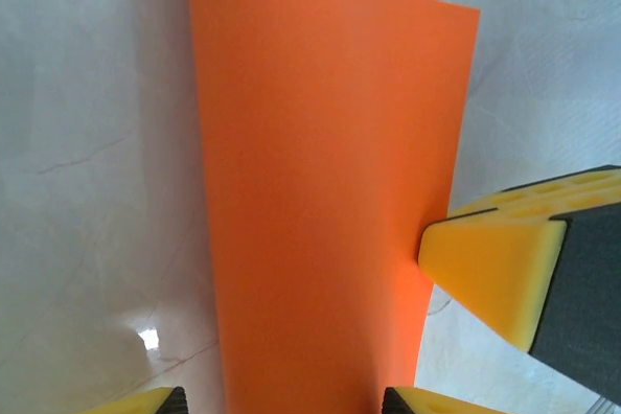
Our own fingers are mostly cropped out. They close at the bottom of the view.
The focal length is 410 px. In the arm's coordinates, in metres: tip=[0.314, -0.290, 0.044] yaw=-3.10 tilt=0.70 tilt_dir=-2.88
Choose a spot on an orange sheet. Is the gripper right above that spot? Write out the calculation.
Orange sheet: pixel (331, 99)
Where the gripper would land: (284, 407)
Gap right in the image ~ 0.011 m
Gap up in the image ~ 0.066 m
Image right, in the arm's axes = (cos(yaw), sin(yaw)) = (cos(-3.10), sin(-3.10)) = (-0.999, -0.042)
Image up, in the arm's axes = (-sin(yaw), cos(yaw)) = (0.042, -0.999)
Move = gap right * image right + gap up * image up = 0.011 * (-0.999, -0.042) + 0.066 * (0.042, -0.999) = (-0.008, -0.066) m
New position = tip + move = (0.314, -0.290) + (-0.008, -0.066) = (0.306, -0.356) m
Length of the move = sqrt((-0.008)**2 + (-0.066)**2) = 0.066 m
Lined up (within 0.02 m)? 0.066 >= 0.02, so no
